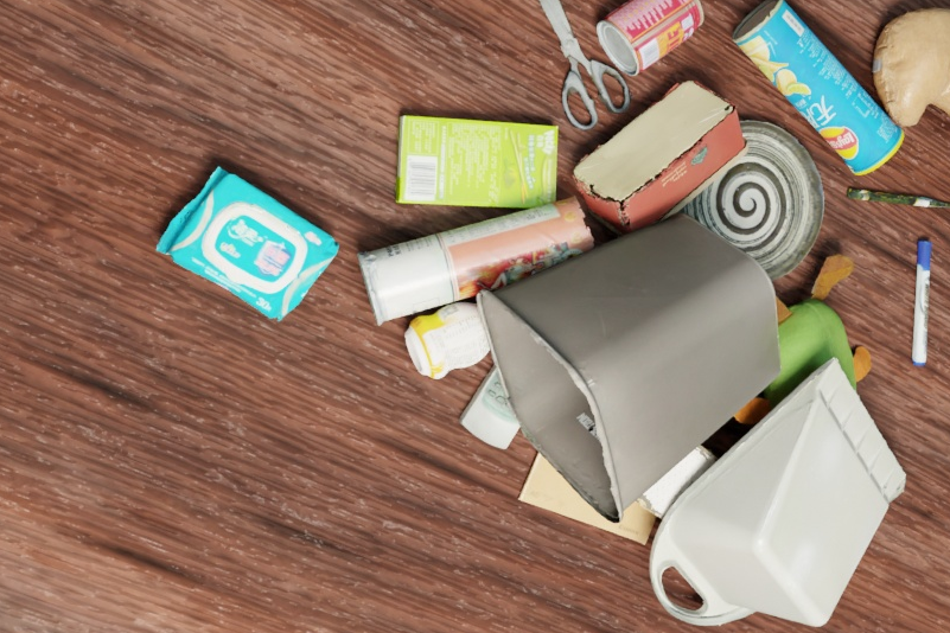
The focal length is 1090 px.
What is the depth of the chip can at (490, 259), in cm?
104.1
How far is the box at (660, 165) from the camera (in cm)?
109.5
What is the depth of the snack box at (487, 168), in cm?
107.0
